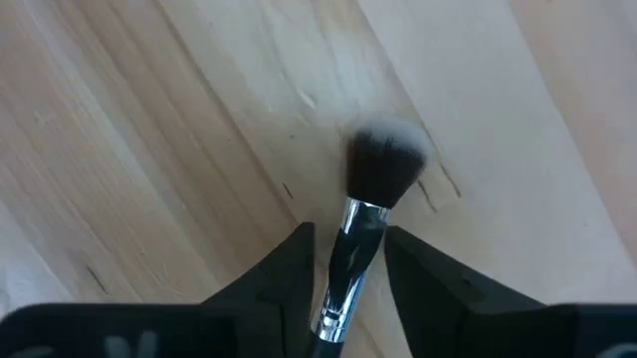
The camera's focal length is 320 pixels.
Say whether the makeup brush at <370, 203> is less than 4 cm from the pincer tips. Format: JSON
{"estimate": true}
